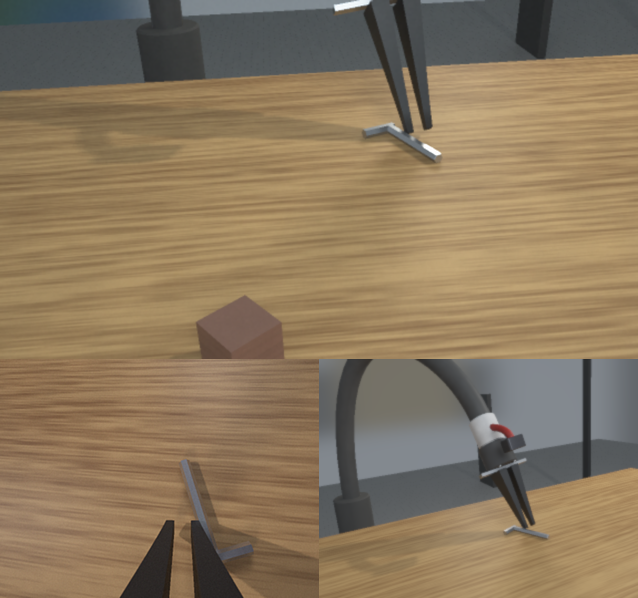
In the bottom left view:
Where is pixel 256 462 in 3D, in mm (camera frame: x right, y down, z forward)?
(78, -12, 150)

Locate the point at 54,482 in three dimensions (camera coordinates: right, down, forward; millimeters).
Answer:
(-91, 4, 186)

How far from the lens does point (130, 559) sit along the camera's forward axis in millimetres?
151

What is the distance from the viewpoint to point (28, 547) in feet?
0.568

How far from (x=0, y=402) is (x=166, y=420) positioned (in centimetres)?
18.5

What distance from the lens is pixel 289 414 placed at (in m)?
0.155

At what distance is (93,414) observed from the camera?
200 millimetres

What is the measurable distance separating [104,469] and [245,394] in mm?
142

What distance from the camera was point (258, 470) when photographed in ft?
0.484

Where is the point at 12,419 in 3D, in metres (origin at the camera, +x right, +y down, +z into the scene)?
(-0.149, -0.061, 0.221)

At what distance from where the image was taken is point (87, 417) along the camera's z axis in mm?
200

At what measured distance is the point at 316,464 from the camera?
0.139 meters

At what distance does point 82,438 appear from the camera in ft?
0.636

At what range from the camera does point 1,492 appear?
195 millimetres

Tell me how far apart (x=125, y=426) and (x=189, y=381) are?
0.075 metres

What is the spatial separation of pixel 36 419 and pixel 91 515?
12.1 centimetres
